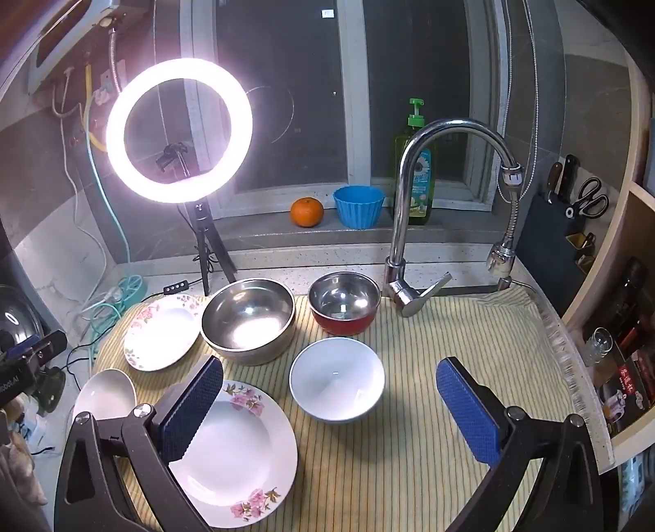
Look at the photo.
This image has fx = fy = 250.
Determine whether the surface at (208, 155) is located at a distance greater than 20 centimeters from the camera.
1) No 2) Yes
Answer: 2) Yes
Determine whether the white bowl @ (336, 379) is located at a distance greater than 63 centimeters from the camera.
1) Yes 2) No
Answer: 2) No
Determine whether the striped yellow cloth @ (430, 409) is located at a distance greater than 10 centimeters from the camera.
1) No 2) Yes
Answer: 2) Yes
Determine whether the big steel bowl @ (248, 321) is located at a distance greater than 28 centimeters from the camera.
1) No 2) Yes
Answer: 2) Yes
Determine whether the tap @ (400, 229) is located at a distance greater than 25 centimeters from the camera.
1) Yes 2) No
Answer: 1) Yes
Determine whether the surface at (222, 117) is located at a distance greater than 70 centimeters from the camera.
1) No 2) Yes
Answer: 1) No
